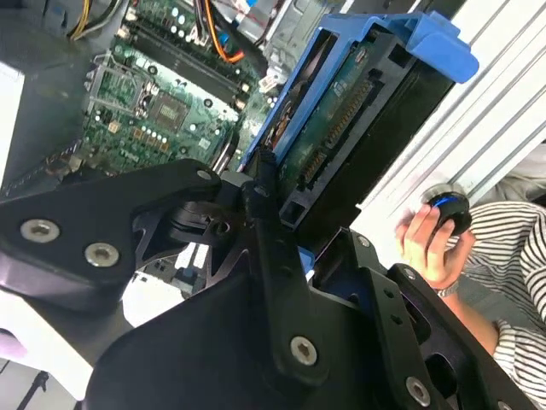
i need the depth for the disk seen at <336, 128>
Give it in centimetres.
It's about 11.2 centimetres away.
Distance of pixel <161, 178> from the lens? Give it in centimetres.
I'd say 9.7 centimetres.
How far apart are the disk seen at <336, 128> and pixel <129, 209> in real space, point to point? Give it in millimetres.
Just about 69 millimetres.
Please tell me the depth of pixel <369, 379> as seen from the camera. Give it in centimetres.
Somewhere near 7.2 centimetres.
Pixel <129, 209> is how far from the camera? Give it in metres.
The camera is 0.080 metres from pixel <129, 209>.
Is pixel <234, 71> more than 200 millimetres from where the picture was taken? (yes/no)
Yes
